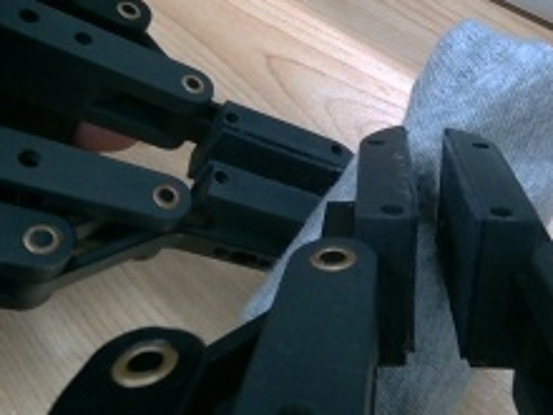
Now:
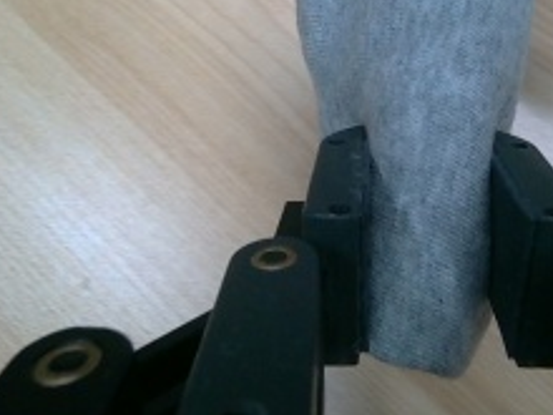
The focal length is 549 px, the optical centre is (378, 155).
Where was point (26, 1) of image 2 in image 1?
hidden
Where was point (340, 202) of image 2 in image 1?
on the gripper
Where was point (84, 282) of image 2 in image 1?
out of view
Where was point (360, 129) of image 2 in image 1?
on the gripper
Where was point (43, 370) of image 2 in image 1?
on the gripper
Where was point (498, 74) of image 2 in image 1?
moved
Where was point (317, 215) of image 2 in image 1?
on the gripper
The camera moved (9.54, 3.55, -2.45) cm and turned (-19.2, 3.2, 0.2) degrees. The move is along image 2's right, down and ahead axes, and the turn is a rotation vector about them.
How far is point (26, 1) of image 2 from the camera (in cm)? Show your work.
Match in image 1: hidden, so can't triangulate
Depth ~ 17.0 cm
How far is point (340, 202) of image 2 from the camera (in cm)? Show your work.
Match in image 1: it moves with the camera, so can't triangulate
Depth ~ 7.5 cm
